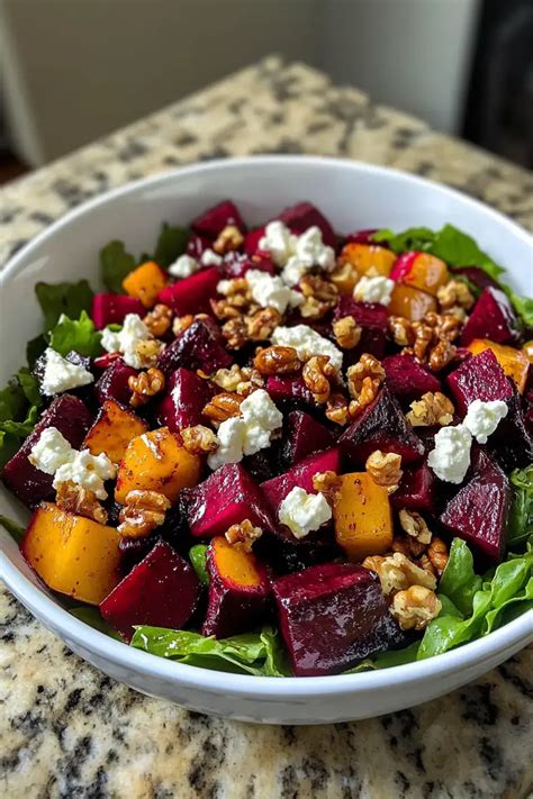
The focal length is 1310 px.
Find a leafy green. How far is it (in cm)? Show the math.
Location: (63, 300)
Edge pixels: (39, 305), (92, 293)
Apparent span = √((92 − 39)² + (305 − 293)²) = 54 px
True span ≈ 2.2 cm
Distance = focal length × true span / apparent span = 1310 × 2.2 / 54 = 53.4 cm
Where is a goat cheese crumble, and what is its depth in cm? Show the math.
Location: (304, 511)
Edge pixels: (278, 514), (331, 509)
Apparent span = √((331 − 278)² + (514 − 509)²) = 53 px
True span ≈ 1.8 cm
Distance = focal length × true span / apparent span = 1310 × 1.8 / 53 = 44.5 cm
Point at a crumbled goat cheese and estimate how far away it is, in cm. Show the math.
Location: (307, 343)
Edge pixels: (274, 330), (342, 357)
Apparent span = √((342 − 274)² + (357 − 330)²) = 73 px
True span ≈ 2.8 cm
Distance = focal length × true span / apparent span = 1310 × 2.8 / 73 = 50.2 cm
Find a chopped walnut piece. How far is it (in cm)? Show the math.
Location: (142, 514)
Edge pixels: (120, 534), (163, 495)
Apparent span = √((163 − 120)² + (534 − 495)²) = 58 px
True span ≈ 2.0 cm
Distance = focal length × true span / apparent span = 1310 × 2.0 / 58 = 45.2 cm
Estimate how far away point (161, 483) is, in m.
0.461
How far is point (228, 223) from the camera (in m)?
0.584
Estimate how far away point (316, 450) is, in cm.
47.0
